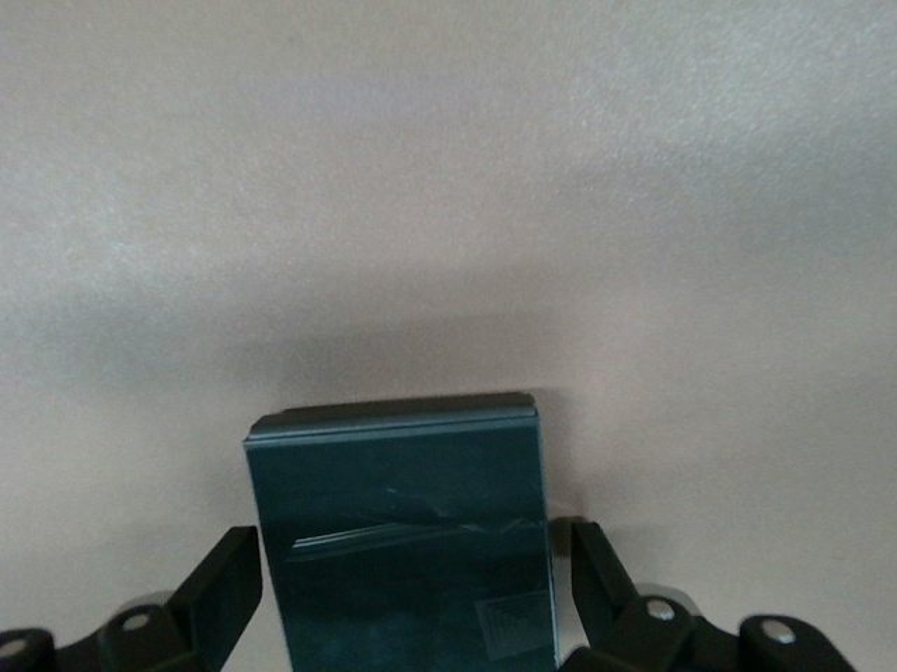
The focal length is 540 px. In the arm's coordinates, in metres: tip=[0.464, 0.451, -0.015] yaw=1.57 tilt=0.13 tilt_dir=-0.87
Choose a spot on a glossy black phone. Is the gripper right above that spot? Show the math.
Glossy black phone: at (400, 532)
Spot straight below the gripper: (416, 535)
Offset right in the picture ≈ 0.001 m
Offset up in the picture ≈ 0.018 m
Picture right, in the arm's axes = (cos(yaw), sin(yaw)) = (cos(1.57), sin(1.57)) = (0.001, 1.000)
Picture up, in the arm's axes = (-sin(yaw), cos(yaw)) = (-1.000, 0.001)
Move = offset right · picture right + offset up · picture up = 0.001 · (0.001, 1.000) + 0.018 · (-1.000, 0.001) = (-0.018, 0.001) m
Target = tip + move = (0.464, 0.451) + (-0.018, 0.001) = (0.446, 0.452) m
Length of the move = √((-0.018)² + 0.001²) = 0.018 m
Lined up (within 0.02 m)? 0.018 < 0.02, so yes
